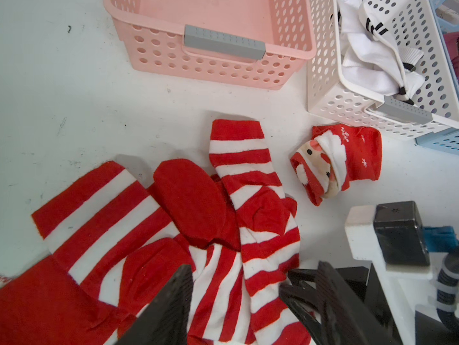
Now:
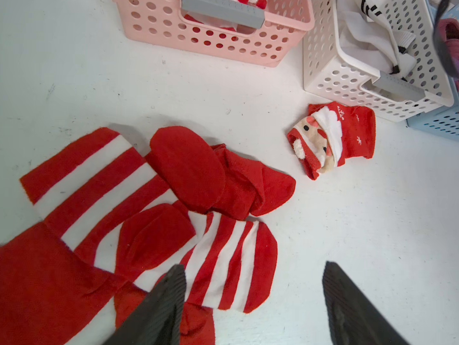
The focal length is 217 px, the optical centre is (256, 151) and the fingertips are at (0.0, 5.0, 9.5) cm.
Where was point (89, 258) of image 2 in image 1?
[94, 292]
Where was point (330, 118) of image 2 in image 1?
[334, 142]
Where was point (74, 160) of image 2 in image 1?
[81, 195]
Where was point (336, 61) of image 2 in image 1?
[338, 87]
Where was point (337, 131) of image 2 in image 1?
[341, 155]
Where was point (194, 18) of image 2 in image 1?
[197, 51]
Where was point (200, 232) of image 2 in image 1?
[200, 267]
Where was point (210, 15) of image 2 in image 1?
[212, 50]
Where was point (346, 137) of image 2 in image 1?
[350, 160]
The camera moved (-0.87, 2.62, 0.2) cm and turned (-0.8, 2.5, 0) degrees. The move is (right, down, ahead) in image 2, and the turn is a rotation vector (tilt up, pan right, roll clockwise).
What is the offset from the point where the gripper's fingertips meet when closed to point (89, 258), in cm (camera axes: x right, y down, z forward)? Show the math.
Match in image 1: (94, 292)
Lens distortion: small
Without the rotation = (94, 292) rotated by (0.8, -2.5, 0) degrees = (80, 292)
Disparity in y = 292 - 258 = 34 px
Pixels from centre = 292 - 151 = 141 px
Depth = (focal length * move down - pixels from centre * move ahead) / disparity = (217 * 2.62 - 141 * 0.2) / 34 = (568.54 - 28.2) / 34 = 540.34 / 34 = 15.9 cm
Right of the camera ≈ -12.3 cm
Down from the camera ≈ 7.4 cm
Offset = (right, down, depth) - fingertips = (-12.3, 7.4, 15.9) - (0.0, 5.0, 9.5) = (-12.3, 2.4, 6.4) cm
Would the fingertips close on that exact spot? no
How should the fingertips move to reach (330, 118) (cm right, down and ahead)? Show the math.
Match in image 1: (334, 142)
Lens distortion: small, but non-square pixels can throw off triangulation
Estimated depth ≈ 28.3 cm
Right of the camera ≈ 9.7 cm
Down from the camera ≈ -4.0 cm
Offset = (right, down, depth) - fingertips = (9.7, -4.0, 28.3) - (0.0, 5.0, 9.5) = (9.7, -9.0, 18.8) cm
Would the fingertips close on that exact spot? no
